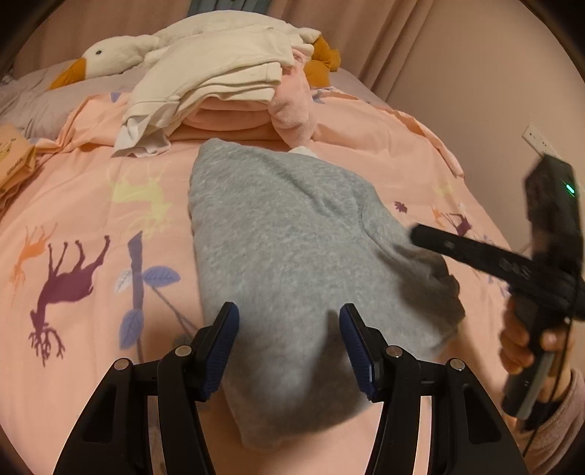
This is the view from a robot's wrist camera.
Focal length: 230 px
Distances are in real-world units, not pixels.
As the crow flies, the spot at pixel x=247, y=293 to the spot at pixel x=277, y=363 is 0.04m.
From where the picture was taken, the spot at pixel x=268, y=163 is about 0.19m away.
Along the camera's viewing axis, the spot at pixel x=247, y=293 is 0.13m out.
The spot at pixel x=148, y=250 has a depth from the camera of 0.16m.
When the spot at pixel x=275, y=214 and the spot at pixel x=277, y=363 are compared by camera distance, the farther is the spot at pixel x=275, y=214.
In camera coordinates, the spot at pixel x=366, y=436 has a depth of 0.12m.
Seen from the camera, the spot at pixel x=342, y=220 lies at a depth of 0.20m.
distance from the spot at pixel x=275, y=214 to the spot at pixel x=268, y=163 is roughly 0.06m
